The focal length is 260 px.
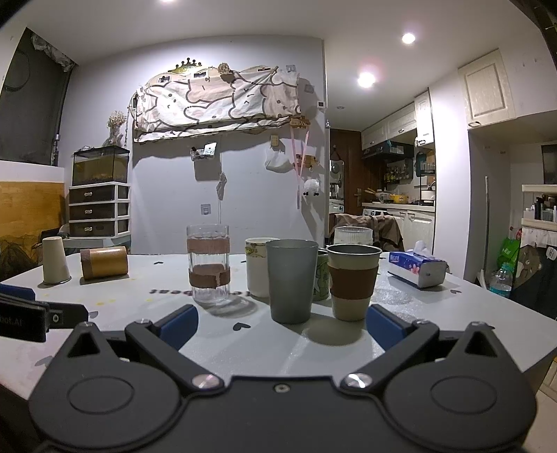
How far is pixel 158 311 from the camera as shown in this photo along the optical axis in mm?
387

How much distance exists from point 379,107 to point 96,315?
9.903 feet

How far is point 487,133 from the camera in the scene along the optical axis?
132.8 cm

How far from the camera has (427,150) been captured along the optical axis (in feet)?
7.66

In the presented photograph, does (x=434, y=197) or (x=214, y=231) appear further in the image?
(x=434, y=197)

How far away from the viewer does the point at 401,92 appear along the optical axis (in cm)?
207.2

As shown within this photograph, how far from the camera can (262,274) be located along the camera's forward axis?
0.46m

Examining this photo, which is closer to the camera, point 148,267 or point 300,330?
point 300,330

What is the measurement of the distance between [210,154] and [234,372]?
4.256ft

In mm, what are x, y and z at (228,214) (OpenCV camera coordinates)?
(-280, -69, 1449)

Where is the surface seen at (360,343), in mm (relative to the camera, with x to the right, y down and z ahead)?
(105, 149, 300)

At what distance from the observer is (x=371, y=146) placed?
129.09 inches

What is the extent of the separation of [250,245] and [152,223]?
118.6cm

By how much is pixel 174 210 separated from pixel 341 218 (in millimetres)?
960

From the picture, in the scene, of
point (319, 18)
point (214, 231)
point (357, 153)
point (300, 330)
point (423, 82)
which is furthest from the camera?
point (357, 153)

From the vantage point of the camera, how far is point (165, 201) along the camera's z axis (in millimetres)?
1412

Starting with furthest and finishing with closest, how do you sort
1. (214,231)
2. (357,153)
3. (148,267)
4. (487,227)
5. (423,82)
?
(357,153), (423,82), (487,227), (148,267), (214,231)

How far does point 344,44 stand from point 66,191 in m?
2.13

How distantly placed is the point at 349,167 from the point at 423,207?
1.70 metres

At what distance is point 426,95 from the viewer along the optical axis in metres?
1.89

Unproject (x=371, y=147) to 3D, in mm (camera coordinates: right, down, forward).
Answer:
(1259, -1095, 3295)

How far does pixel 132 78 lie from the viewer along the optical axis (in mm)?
1312

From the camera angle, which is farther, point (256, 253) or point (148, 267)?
point (148, 267)
